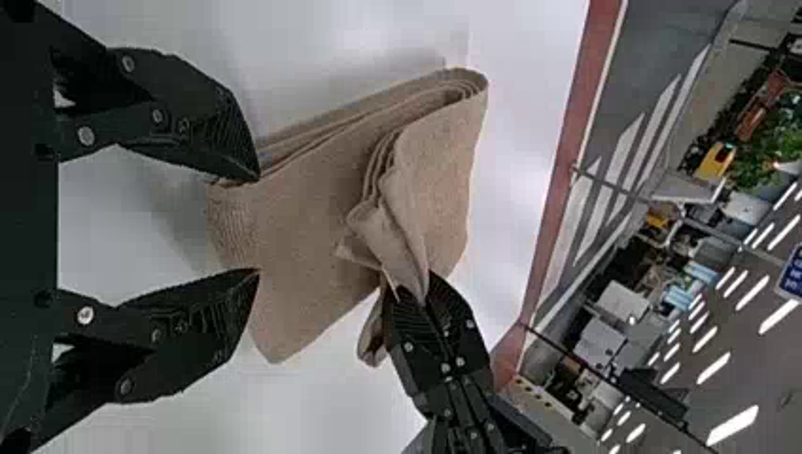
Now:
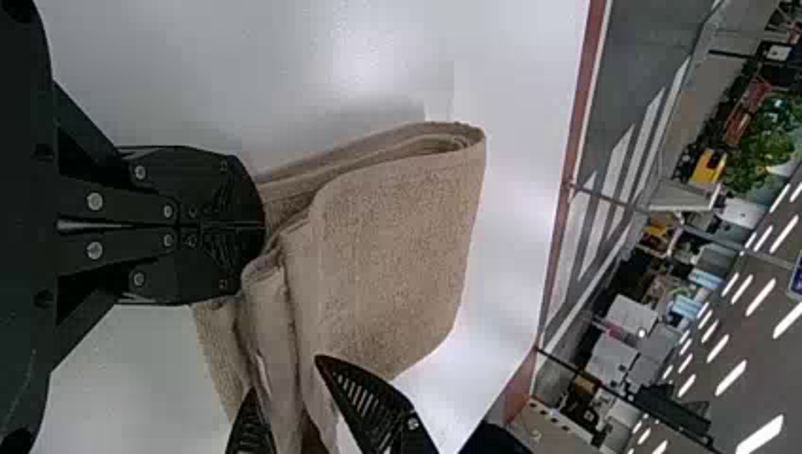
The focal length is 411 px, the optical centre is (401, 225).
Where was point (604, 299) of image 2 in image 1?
[597, 285]
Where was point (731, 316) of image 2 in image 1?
[721, 310]
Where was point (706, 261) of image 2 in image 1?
[703, 255]
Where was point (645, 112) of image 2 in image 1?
[658, 100]
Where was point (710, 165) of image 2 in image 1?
[718, 158]
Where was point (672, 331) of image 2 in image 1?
[662, 321]
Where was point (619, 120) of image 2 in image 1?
[630, 105]
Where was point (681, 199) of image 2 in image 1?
[685, 191]
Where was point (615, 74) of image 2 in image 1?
[630, 58]
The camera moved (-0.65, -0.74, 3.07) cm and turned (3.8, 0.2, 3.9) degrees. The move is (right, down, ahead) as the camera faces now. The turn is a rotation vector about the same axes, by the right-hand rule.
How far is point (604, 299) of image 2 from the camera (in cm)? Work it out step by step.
Same point in image 1: (597, 285)
Lens distortion: small
Corrected for the turn = (597, 285) rotated by (-3.8, -0.2, -3.9) degrees = (602, 299)
Shift in x = 602 − 604 = -2 px, too small to triangulate
Depth ≈ 776.1 cm
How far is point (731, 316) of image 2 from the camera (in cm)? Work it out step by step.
Same point in image 1: (721, 310)
Lens distortion: small
Corrected for the turn = (721, 310) rotated by (-3.8, -0.2, -3.9) degrees = (729, 316)
Shift in x = 729 − 731 = -2 px, too small to triangulate
Depth ≈ 804.1 cm
